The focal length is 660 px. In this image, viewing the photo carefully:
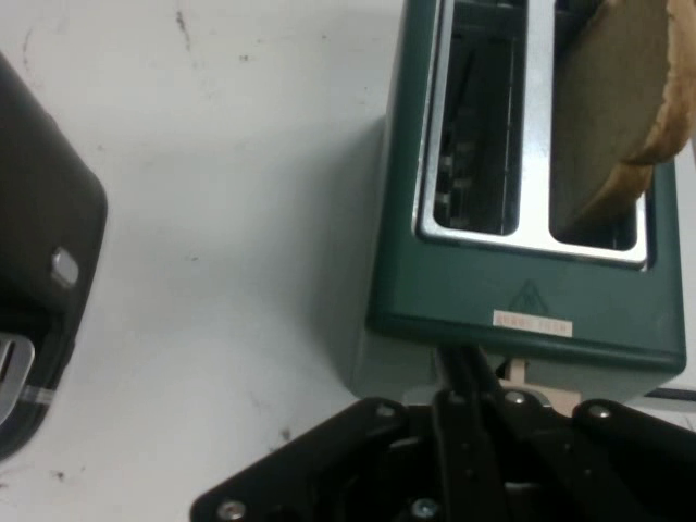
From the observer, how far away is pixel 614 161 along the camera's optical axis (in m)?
0.27

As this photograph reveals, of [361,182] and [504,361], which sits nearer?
[504,361]

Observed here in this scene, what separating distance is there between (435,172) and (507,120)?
0.06 m

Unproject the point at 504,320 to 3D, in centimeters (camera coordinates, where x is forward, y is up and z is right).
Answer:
(25.6, -2.3, 6.0)

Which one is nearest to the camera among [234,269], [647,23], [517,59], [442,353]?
[442,353]

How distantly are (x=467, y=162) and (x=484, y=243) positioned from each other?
119 millimetres

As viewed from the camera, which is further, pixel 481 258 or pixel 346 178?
pixel 346 178

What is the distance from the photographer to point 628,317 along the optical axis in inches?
10.13

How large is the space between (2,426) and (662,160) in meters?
0.36

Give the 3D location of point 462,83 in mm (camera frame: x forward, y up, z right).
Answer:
(369, 99, 64)

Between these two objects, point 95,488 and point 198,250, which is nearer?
point 95,488

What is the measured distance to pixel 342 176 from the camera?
46.5cm

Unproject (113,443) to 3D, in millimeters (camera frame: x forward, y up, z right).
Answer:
(395, -109, -140)

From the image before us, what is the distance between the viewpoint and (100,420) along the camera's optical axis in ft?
1.31

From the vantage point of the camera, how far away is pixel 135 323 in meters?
0.42

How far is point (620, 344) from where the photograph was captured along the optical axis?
253 mm

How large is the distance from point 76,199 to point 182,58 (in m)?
0.16

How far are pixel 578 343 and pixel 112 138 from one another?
357 millimetres

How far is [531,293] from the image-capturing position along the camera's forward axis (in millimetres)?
260

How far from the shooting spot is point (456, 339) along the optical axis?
0.26m

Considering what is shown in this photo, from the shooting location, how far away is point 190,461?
39.2 cm

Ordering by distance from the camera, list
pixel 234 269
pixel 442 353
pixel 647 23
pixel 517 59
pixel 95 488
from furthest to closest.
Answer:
pixel 234 269
pixel 95 488
pixel 517 59
pixel 647 23
pixel 442 353

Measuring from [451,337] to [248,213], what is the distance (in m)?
0.23
